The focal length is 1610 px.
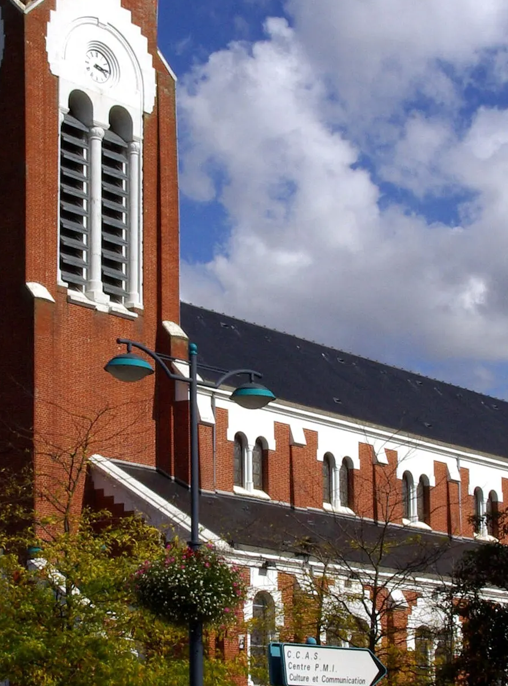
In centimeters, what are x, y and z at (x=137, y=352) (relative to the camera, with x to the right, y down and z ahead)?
(-305, 25, 4210)

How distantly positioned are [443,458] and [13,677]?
3173 centimetres

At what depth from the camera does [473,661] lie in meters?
31.8

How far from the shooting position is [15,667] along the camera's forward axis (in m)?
27.3

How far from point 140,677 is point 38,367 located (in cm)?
1352

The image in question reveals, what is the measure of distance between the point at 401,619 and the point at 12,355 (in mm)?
14082

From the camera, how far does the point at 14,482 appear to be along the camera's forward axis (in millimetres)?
35419

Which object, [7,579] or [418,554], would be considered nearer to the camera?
[7,579]

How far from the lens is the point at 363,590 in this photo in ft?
122

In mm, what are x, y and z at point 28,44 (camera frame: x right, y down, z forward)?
(-5890, -7770, 41535)

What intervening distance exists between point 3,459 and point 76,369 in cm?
291

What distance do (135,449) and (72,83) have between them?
9.89 meters

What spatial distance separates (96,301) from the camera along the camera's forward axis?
41.8 metres

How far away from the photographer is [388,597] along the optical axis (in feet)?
114

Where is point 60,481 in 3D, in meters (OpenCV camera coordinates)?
(-4.60, 3.29, 38.50)

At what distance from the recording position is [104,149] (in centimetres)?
4409

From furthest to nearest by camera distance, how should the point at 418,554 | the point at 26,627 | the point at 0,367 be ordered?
the point at 418,554
the point at 0,367
the point at 26,627

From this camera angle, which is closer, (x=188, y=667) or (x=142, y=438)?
(x=188, y=667)

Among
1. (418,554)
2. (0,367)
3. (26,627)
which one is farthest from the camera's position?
(418,554)

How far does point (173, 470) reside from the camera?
42.9 meters

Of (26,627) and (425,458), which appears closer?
(26,627)

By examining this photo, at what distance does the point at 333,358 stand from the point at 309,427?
27.3 feet

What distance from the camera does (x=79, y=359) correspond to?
40.8 metres
